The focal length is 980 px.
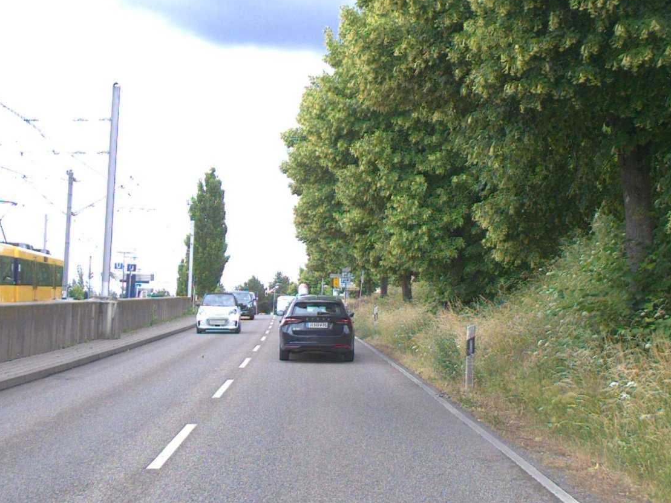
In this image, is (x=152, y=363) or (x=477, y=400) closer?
(x=477, y=400)

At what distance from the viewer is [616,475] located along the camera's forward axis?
8.38 metres

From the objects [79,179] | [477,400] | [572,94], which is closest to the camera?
[572,94]

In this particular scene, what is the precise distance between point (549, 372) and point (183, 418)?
16.3 ft

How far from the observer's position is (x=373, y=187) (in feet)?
84.8

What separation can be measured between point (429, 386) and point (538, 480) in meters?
8.69

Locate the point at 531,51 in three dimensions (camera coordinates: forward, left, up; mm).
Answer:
(10813, -2152, 2091)

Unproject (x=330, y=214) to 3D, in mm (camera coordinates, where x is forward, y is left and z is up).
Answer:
(41851, 227, 1488)

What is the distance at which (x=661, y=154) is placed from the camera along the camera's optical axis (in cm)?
1382

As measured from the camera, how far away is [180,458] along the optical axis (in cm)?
918

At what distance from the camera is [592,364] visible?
38.8ft

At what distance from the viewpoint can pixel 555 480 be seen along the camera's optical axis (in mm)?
8192

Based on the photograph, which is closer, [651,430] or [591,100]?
[651,430]

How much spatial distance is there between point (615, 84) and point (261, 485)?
6717 millimetres

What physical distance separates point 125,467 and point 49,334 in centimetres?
1368

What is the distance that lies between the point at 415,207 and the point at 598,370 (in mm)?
13595

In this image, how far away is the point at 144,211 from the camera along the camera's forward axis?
5181cm

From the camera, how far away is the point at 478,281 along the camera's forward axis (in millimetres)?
26474

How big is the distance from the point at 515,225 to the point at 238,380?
5784mm

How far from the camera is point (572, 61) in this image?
11.1 m

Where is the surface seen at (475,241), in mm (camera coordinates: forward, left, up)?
(26904, -3857, 262)

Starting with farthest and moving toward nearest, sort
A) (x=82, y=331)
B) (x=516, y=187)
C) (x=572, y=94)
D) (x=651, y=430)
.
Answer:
(x=82, y=331) > (x=516, y=187) > (x=572, y=94) > (x=651, y=430)

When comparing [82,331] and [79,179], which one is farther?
[79,179]
